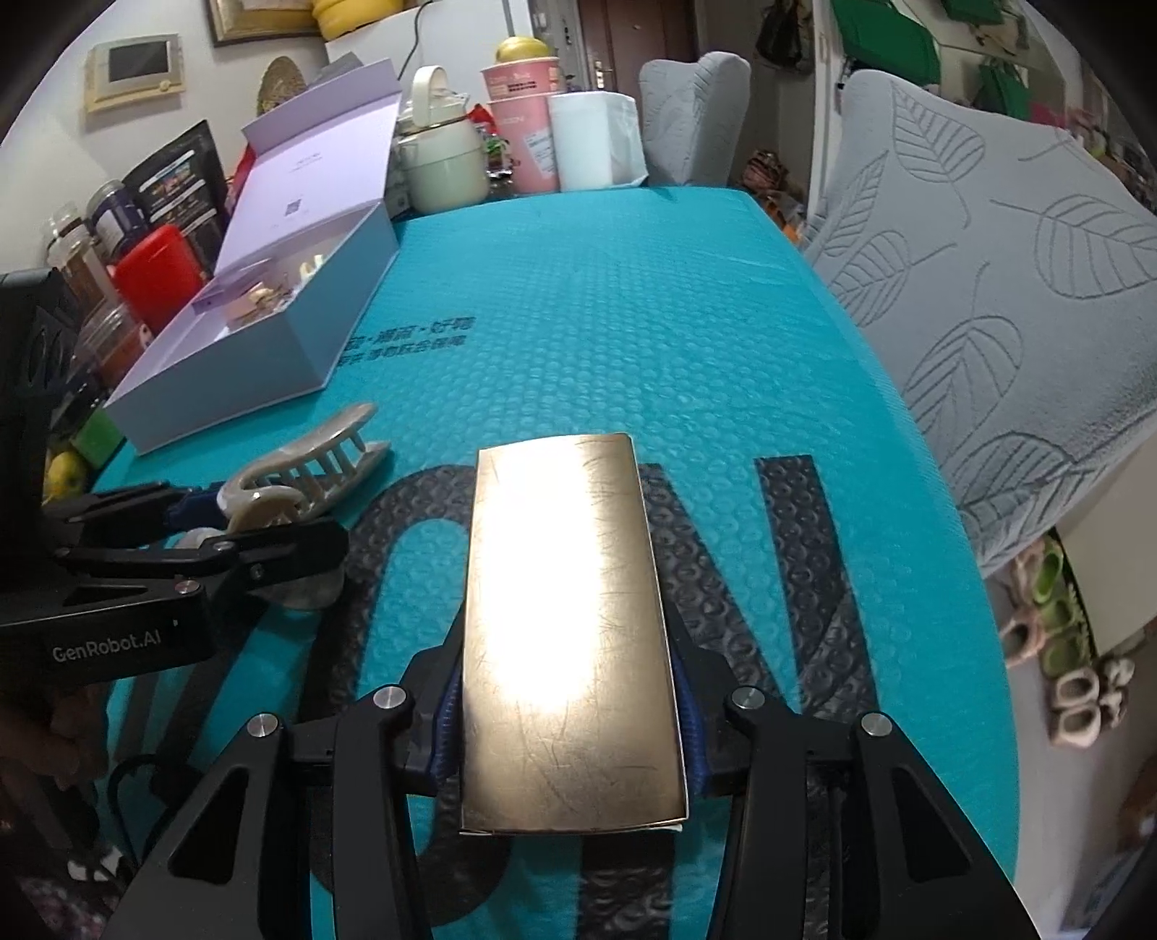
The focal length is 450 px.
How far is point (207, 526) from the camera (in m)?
0.142
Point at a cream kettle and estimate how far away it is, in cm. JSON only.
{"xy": [440, 151], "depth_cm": 36.2}
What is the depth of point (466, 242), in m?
0.337
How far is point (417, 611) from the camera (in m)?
0.142
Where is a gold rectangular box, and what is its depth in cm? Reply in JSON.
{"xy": [568, 690], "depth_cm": 8.5}
